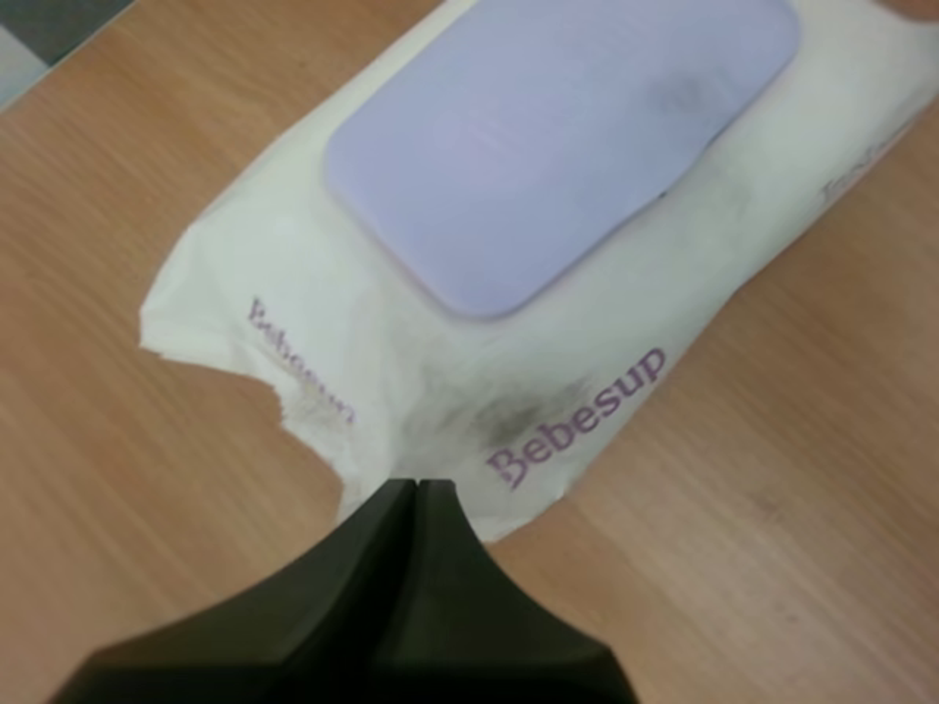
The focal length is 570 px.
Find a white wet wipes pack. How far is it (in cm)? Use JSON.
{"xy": [484, 374], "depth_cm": 13.0}
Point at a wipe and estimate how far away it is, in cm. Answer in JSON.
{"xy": [279, 292], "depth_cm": 14.4}
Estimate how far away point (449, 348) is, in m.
0.128
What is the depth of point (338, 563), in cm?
8.2
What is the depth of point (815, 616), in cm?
17.2
